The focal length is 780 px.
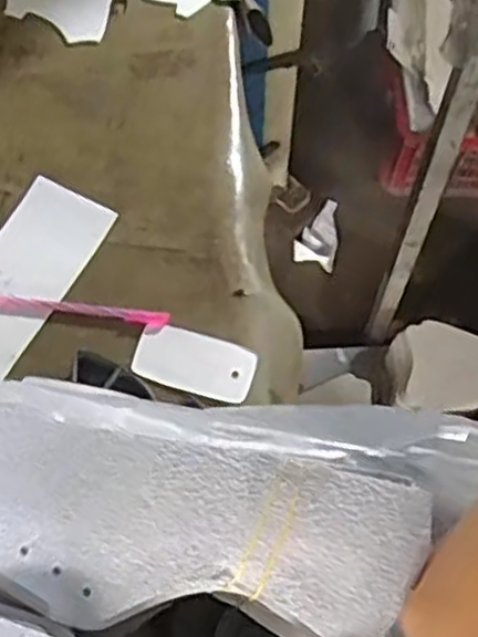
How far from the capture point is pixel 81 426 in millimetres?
329

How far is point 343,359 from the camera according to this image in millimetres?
1487

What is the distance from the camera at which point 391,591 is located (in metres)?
0.331

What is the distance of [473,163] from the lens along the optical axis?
1563 millimetres

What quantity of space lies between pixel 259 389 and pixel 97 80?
366mm

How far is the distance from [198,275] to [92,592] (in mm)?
424

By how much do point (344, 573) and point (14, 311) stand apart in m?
0.460

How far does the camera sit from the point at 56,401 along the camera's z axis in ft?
1.096

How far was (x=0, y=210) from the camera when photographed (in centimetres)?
74.6

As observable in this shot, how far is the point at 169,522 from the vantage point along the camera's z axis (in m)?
0.321

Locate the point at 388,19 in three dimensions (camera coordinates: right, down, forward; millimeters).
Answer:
(281, -564, 1529)

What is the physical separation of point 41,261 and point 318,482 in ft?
1.529

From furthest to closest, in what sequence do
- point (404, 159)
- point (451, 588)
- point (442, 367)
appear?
point (404, 159), point (442, 367), point (451, 588)

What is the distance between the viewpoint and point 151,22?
2.803ft

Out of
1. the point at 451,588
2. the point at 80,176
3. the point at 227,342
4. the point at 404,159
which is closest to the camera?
the point at 451,588

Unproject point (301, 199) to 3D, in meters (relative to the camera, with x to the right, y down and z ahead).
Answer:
(0.125, -0.239, 1.606)

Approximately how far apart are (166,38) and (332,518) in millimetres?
650

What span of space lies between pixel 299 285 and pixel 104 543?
1.271 meters

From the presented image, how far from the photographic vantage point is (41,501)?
0.323 m

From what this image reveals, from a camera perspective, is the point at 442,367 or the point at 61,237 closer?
the point at 61,237

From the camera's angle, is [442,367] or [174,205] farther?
[442,367]

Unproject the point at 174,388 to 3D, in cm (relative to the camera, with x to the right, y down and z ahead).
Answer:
(-5.6, 6.0, 66.4)

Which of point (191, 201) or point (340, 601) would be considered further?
point (191, 201)
